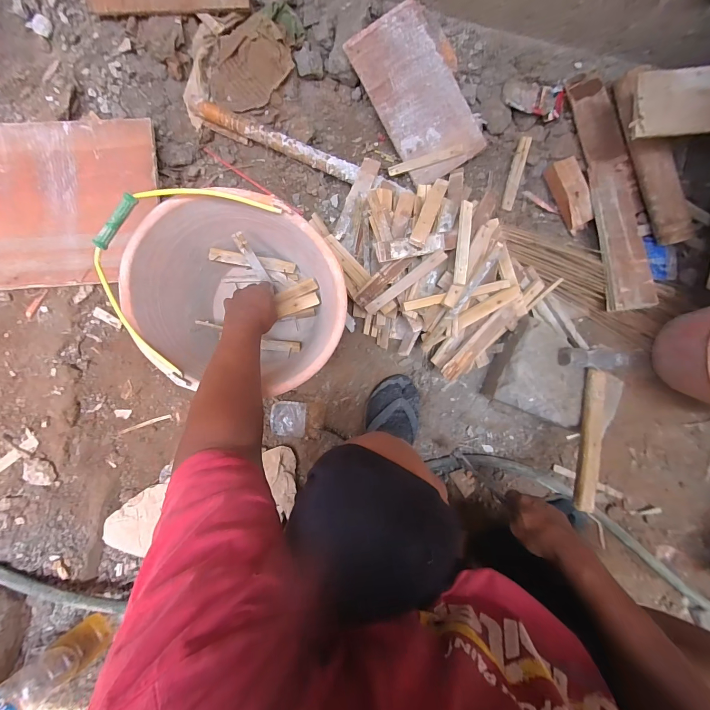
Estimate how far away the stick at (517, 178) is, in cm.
71.4
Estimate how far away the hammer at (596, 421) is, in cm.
58.7
